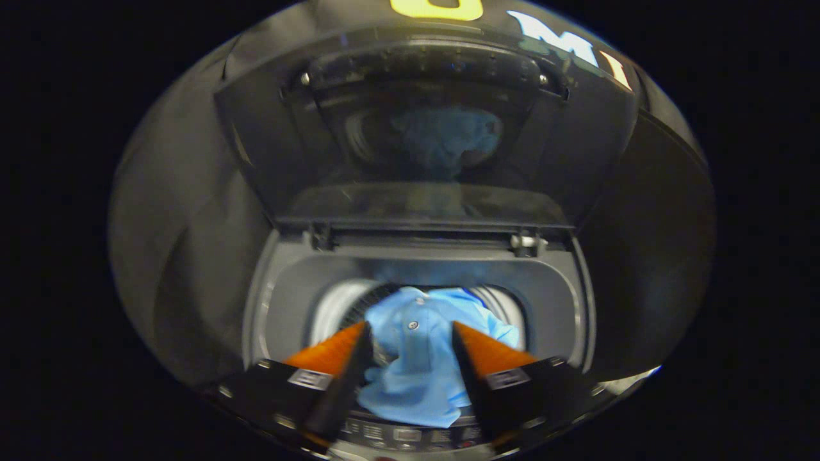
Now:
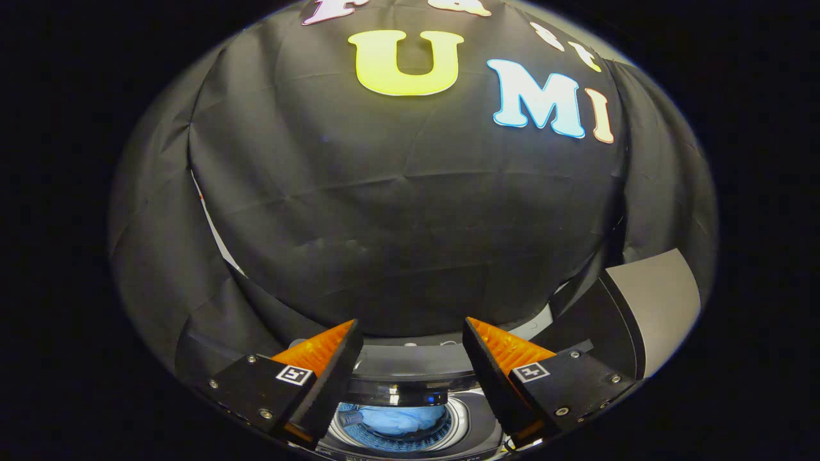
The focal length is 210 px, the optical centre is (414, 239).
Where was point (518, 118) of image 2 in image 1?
[541, 49]
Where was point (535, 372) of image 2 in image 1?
on the gripper
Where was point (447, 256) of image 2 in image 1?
hidden
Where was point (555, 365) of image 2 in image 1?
on the gripper
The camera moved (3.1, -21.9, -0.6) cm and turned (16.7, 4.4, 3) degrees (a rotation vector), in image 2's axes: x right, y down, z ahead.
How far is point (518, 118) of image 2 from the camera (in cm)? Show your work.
Match in image 1: (541, 49)
Lens distortion: too large to triangulate
Estimated depth: about 47.8 cm
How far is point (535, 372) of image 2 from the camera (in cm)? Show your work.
Match in image 1: it moves with the camera, so can't triangulate
Estimated depth: about 6.1 cm
